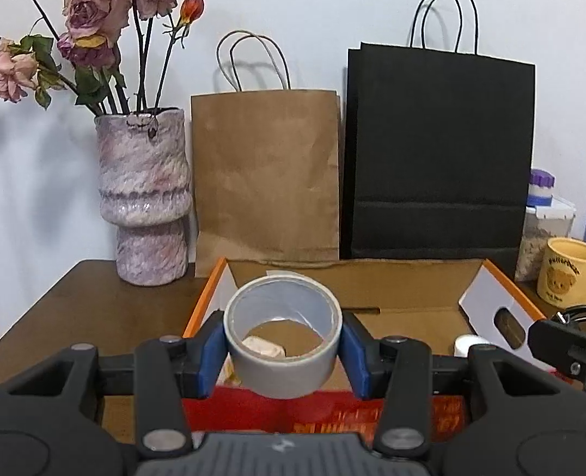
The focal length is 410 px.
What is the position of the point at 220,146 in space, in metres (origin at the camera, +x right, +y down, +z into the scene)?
(-0.102, -0.129, 0.560)

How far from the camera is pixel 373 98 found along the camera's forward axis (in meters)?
0.48

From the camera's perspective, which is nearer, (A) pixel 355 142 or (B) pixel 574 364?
(B) pixel 574 364

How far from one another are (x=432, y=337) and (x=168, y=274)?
369 mm

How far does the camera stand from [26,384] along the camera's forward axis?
0.242 ft

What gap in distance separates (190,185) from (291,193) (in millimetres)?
147

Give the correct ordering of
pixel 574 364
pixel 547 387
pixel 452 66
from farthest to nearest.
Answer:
pixel 452 66
pixel 574 364
pixel 547 387

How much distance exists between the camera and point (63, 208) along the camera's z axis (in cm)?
64.3

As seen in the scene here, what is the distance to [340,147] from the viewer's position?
582mm

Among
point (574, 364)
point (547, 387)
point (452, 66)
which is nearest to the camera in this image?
point (547, 387)

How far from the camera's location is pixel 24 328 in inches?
16.94

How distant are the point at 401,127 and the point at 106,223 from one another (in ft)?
1.64

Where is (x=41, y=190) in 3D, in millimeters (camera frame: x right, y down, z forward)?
(-456, -81, 631)

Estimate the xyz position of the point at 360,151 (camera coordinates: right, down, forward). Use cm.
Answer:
(8.5, -10.9, 50.0)

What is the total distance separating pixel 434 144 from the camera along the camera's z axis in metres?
0.50

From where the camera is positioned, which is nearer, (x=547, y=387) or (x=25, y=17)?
(x=547, y=387)

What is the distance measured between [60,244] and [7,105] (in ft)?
0.93

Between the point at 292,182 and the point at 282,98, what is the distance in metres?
0.12

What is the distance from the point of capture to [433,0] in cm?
53.0

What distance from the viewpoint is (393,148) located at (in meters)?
0.50

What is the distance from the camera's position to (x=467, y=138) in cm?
49.2

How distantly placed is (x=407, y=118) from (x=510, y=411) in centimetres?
47.5

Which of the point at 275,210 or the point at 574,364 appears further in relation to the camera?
the point at 275,210
